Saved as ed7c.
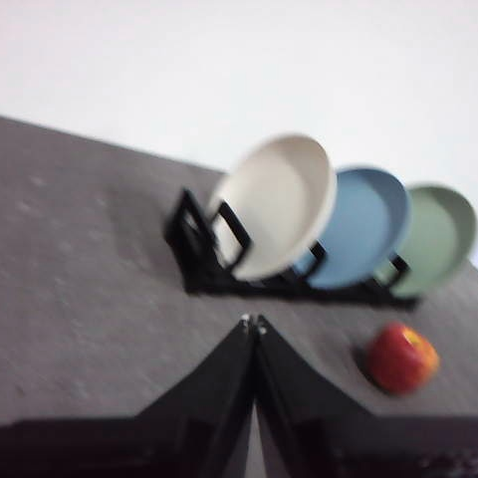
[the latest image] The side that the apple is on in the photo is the right.
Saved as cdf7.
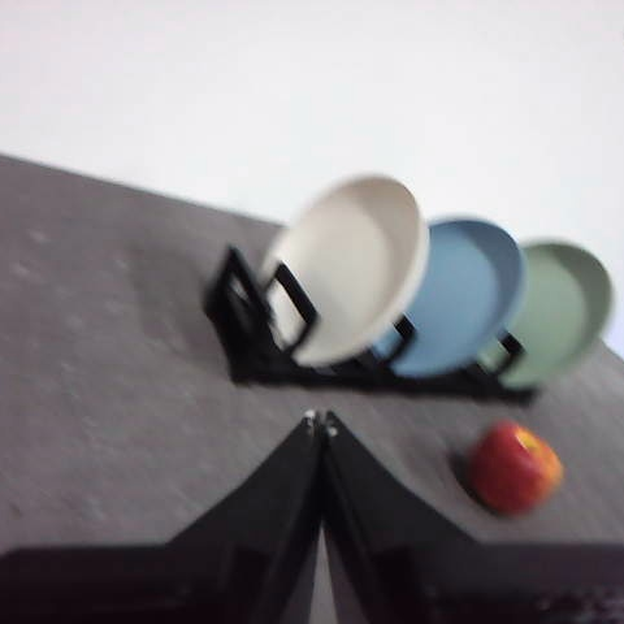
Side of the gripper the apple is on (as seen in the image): right
